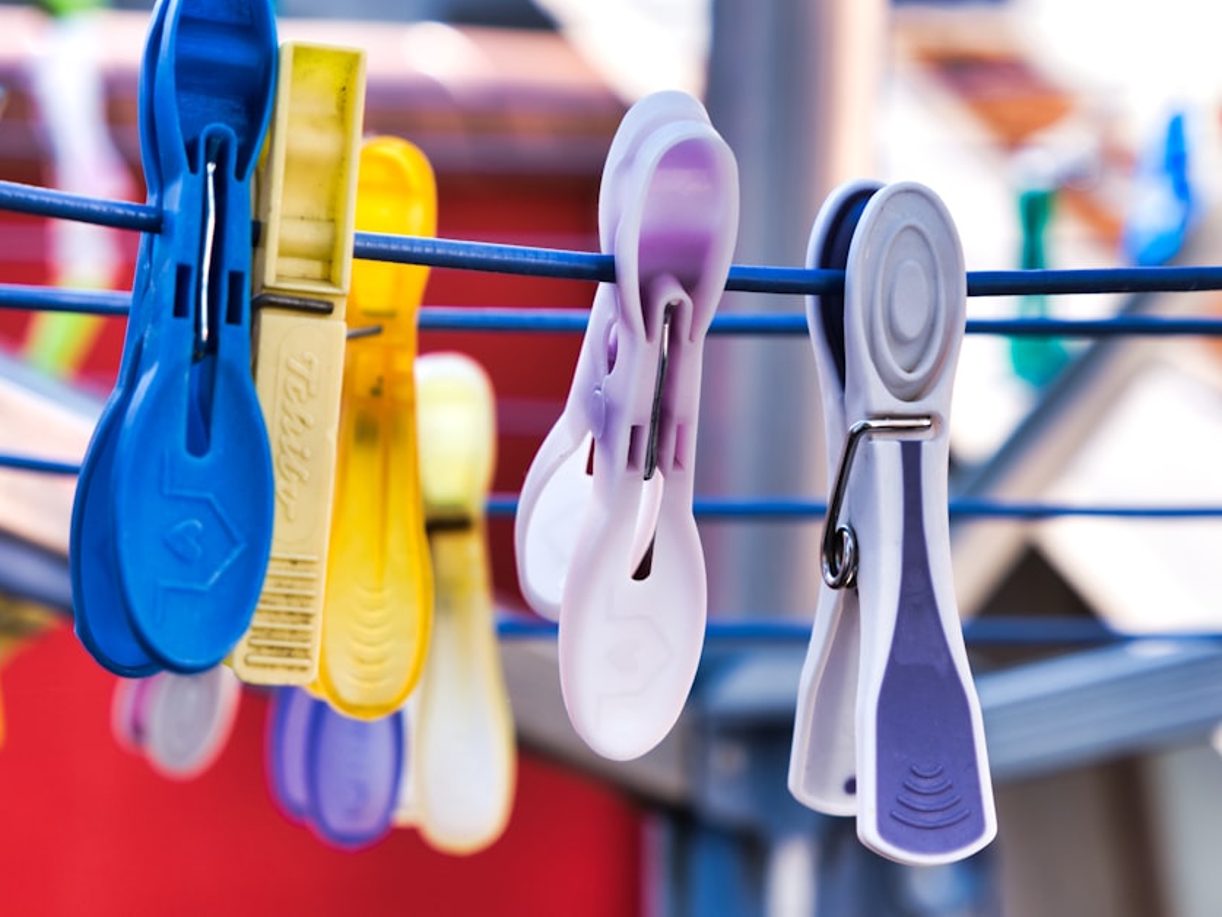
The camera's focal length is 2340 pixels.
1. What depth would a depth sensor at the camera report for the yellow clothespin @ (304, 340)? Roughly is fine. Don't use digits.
two hundred sixty-seven millimetres
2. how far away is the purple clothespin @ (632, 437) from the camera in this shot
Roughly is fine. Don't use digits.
two hundred sixty-eight millimetres
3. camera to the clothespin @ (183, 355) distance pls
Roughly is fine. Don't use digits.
two hundred fifty-seven millimetres
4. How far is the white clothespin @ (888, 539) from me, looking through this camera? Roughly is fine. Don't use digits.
two hundred seventy-one millimetres
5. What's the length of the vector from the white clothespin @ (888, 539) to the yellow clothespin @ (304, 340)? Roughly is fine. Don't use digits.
seventy-one millimetres
